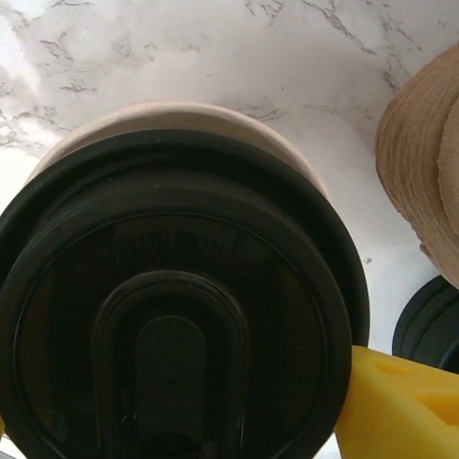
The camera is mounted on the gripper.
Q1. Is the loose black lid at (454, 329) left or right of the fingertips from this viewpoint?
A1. Right

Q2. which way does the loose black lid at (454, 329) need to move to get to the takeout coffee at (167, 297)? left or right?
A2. Left

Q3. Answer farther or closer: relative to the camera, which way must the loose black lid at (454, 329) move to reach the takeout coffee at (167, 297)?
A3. Closer

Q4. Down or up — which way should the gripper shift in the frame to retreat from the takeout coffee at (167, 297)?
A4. Down

